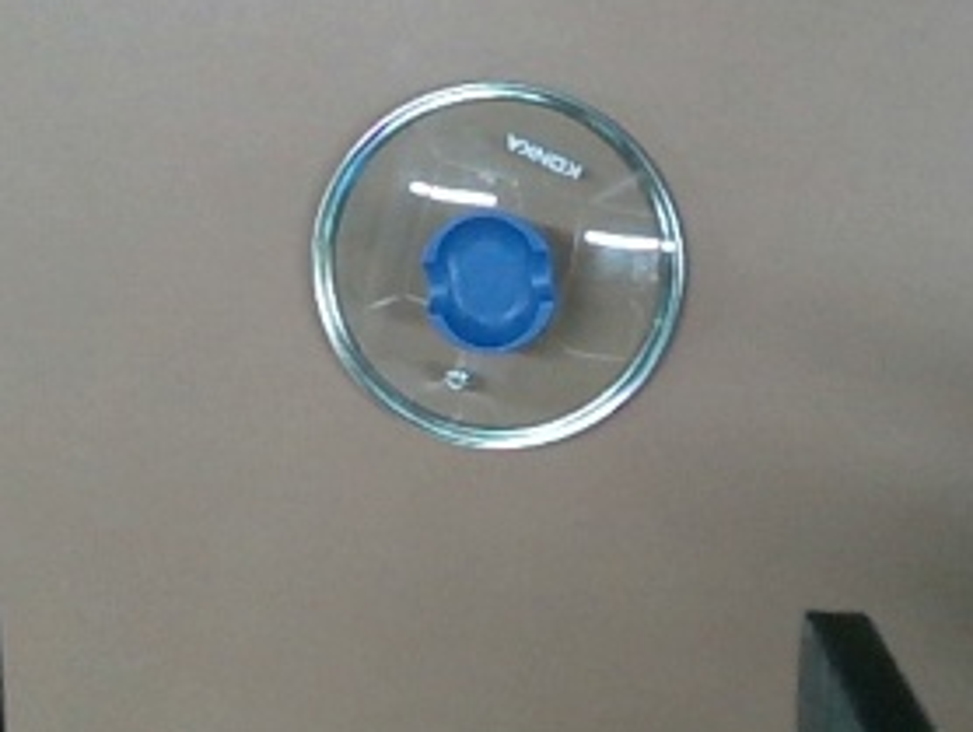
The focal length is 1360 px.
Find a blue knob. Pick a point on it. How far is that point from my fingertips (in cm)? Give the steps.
Where the fingertips would meet: pixel (401, 689), depth: about 16.4 cm
Blue knob: pixel (488, 264), depth: about 58.3 cm
Forward = object depth - fingertip depth = 58.3 - 16.4 = 41.9 cm
Right of the fingertips: about 1.1 cm
Down from the fingertips: about -2.5 cm
Distance = sqrt(forward^2 + right^2 + down^2) = sqrt(41.9^2 + 1.1^2 + (-2.5)^2) = 42.0 cm
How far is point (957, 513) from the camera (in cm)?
63.4
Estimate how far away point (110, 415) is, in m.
0.663
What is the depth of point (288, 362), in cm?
65.3
